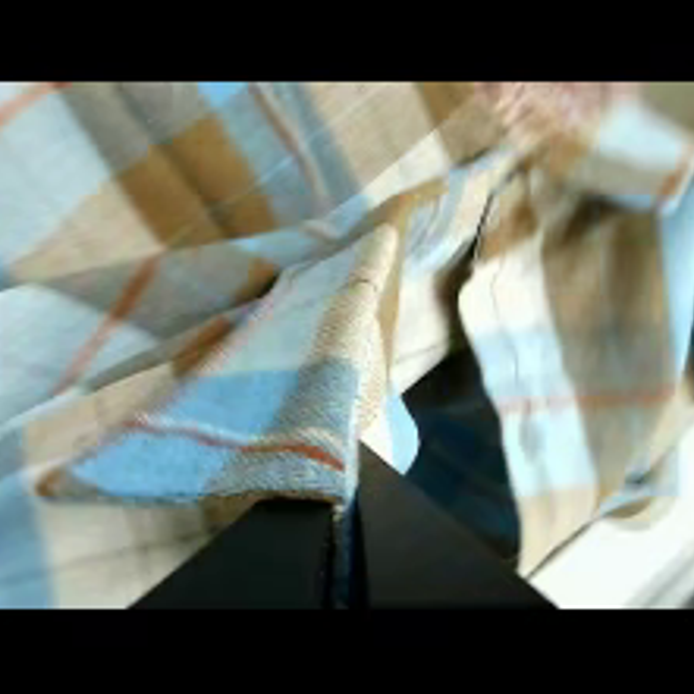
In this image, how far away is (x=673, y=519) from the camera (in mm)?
479

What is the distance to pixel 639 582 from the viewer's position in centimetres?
46.8

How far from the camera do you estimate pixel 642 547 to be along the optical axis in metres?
0.464

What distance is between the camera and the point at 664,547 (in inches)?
18.87

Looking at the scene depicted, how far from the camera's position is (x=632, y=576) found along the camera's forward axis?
46.3 centimetres
